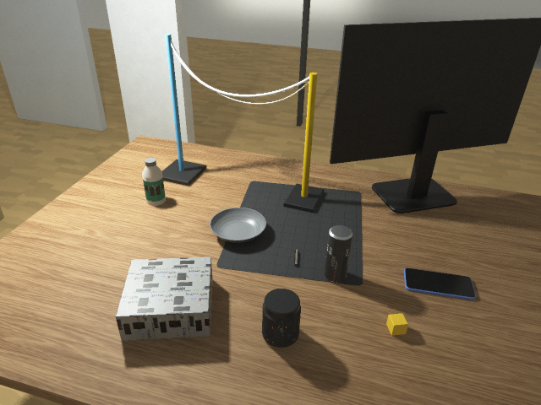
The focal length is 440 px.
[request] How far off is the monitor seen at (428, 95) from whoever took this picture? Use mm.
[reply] 1185 millimetres
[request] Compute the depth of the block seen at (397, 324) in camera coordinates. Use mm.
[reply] 889 millimetres
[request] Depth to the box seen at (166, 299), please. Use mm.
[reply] 882 millimetres
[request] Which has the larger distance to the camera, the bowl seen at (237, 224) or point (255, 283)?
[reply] the bowl seen at (237, 224)
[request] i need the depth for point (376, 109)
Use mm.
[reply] 1163 millimetres
